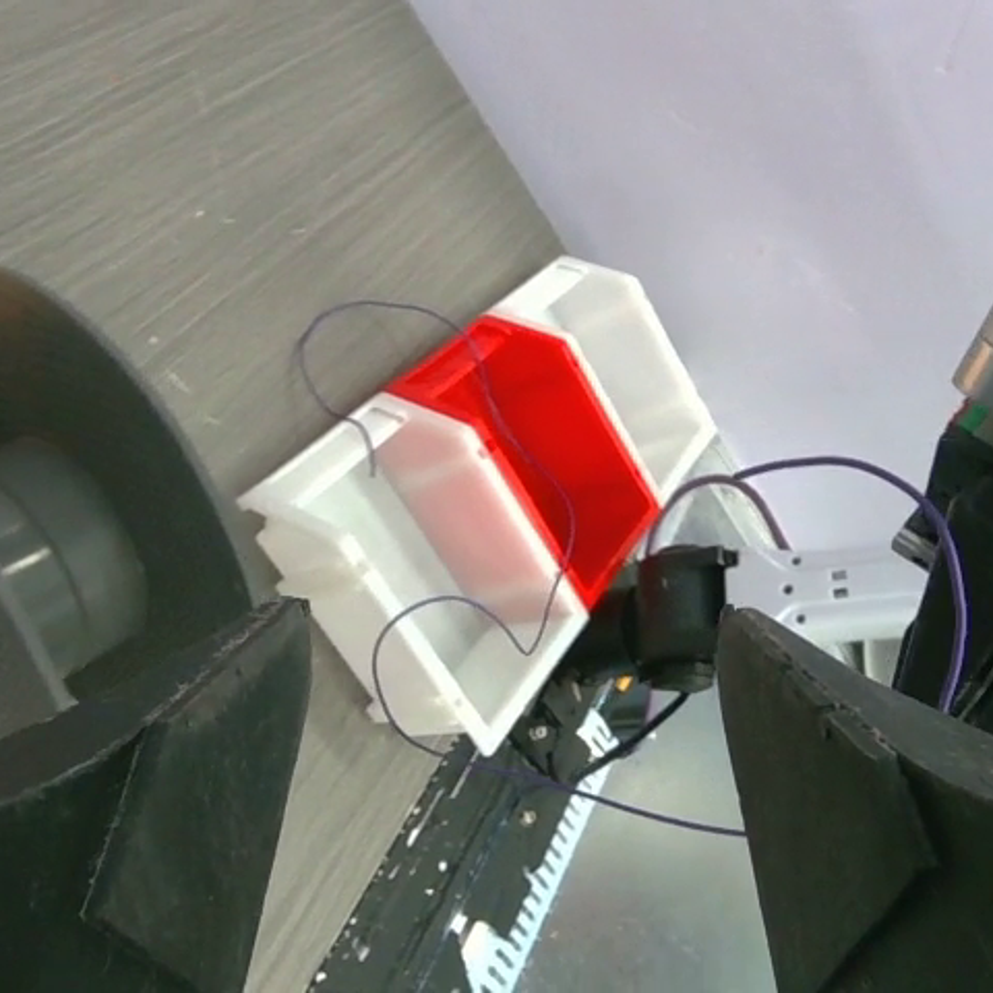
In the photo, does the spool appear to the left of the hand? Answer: yes
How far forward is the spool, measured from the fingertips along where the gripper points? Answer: about 3.4 cm
